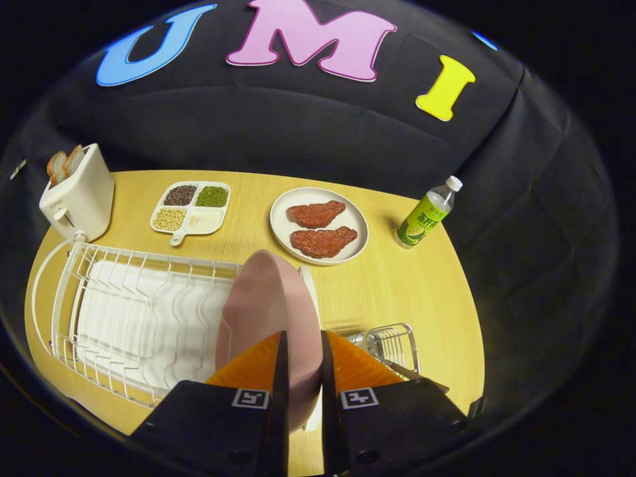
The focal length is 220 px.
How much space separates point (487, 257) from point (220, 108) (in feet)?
3.588

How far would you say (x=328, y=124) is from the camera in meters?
0.481

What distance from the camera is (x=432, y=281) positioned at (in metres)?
0.440

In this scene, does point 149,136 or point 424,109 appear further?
point 424,109

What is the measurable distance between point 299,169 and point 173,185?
1.152ft

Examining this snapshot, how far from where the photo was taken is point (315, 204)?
0.467m

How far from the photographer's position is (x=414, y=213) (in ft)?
1.391

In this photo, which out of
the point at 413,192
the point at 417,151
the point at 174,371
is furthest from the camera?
the point at 413,192

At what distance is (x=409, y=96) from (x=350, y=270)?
539 millimetres

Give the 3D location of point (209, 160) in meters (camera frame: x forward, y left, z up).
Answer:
(0.501, 0.289, 0.246)

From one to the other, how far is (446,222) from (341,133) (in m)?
0.693

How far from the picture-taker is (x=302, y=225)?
427 millimetres

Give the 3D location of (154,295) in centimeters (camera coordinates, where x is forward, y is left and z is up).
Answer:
(26.1, 26.0, -10.2)

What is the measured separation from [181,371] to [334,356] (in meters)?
0.265

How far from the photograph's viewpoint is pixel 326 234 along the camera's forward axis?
0.417 m

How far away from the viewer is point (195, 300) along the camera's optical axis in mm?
283

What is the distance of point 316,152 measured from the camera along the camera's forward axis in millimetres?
554

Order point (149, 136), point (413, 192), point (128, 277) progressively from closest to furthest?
1. point (128, 277)
2. point (149, 136)
3. point (413, 192)

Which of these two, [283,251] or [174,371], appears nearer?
[174,371]

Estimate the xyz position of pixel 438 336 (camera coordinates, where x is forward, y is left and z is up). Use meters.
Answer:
(0.343, -0.244, -0.219)

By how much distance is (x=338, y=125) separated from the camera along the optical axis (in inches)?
19.20

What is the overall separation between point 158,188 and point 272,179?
29.1cm

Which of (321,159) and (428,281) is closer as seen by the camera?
(428,281)
